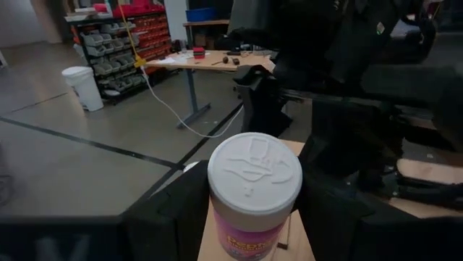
[request] Before I do anything, I need to know how wide the white cap at pixel column 255, row 170 is. Answer in millimeters. Tell me briefly.
[reply] 37 millimeters wide.
